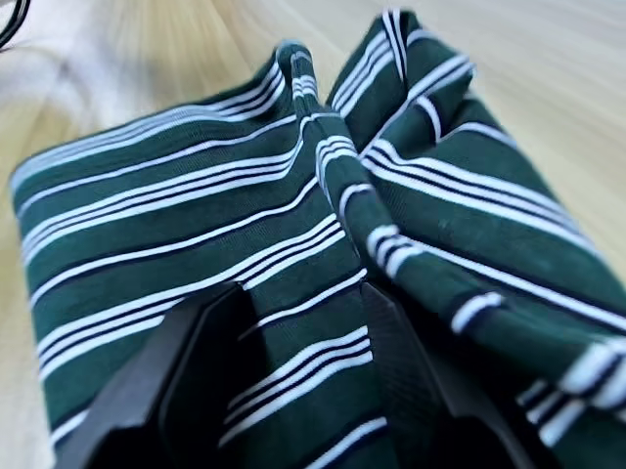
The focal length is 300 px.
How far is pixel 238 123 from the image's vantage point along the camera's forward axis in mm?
155

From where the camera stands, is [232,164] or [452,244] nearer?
[452,244]

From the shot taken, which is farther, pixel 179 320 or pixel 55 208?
pixel 55 208

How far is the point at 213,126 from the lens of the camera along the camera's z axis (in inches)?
5.91

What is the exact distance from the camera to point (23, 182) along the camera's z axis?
0.438 ft

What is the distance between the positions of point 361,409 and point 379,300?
1.21 inches

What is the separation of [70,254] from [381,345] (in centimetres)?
11.3

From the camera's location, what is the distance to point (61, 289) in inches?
4.01

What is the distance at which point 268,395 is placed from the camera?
8.5 centimetres

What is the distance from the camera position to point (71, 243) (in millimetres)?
111

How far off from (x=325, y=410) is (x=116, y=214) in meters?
0.107

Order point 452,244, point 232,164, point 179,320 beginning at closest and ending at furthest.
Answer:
point 179,320 → point 452,244 → point 232,164

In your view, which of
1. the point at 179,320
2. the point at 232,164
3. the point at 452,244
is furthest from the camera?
the point at 232,164

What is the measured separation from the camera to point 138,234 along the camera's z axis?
11.3cm

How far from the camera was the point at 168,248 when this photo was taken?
0.111 meters

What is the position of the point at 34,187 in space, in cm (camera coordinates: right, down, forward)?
(-12.3, -2.9, 13.1)

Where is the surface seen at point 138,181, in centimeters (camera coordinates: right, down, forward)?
(-7.5, -3.0, 12.8)

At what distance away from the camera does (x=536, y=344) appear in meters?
0.065

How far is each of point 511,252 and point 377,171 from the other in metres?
0.056

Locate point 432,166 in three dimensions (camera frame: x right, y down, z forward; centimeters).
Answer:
(4.3, -3.0, 10.6)

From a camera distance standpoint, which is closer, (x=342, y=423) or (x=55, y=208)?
(x=342, y=423)

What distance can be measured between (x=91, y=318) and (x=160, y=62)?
22.6cm

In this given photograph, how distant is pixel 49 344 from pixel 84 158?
0.297 feet
